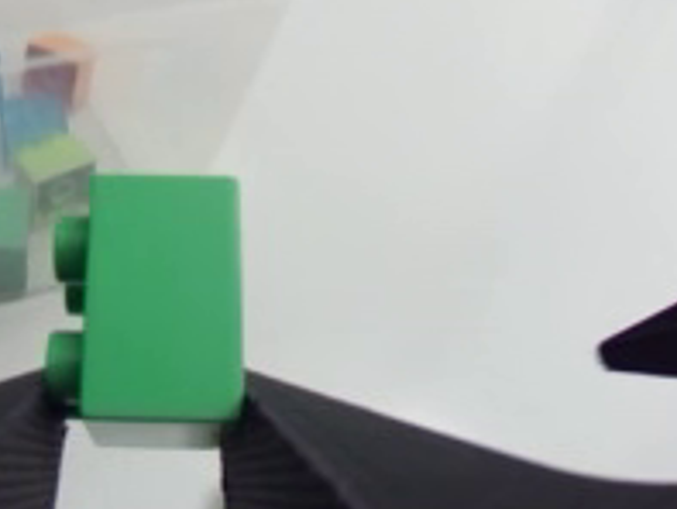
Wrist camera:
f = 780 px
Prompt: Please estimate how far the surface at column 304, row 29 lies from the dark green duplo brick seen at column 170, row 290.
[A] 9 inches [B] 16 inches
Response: [B] 16 inches

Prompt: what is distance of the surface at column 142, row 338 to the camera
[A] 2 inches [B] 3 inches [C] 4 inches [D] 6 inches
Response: [C] 4 inches

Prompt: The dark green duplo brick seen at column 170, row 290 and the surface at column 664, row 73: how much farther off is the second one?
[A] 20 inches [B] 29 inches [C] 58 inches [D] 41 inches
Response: [A] 20 inches

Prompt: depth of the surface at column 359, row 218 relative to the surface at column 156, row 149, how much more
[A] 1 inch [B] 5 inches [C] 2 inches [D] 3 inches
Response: [B] 5 inches

